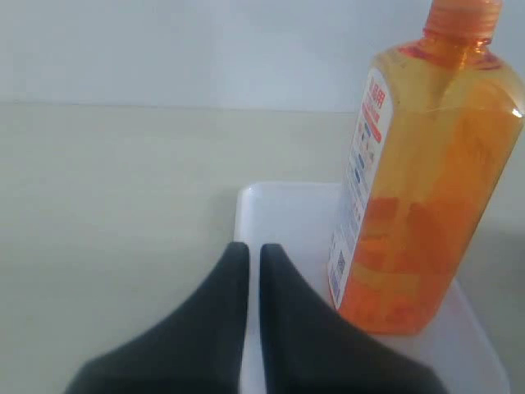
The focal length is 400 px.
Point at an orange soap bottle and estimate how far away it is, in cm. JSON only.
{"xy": [418, 206], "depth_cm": 25.9}
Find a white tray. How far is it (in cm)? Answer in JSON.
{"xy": [279, 213], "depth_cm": 46.3}
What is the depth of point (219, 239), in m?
0.424
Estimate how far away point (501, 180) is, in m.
0.539
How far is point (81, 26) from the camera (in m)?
0.623
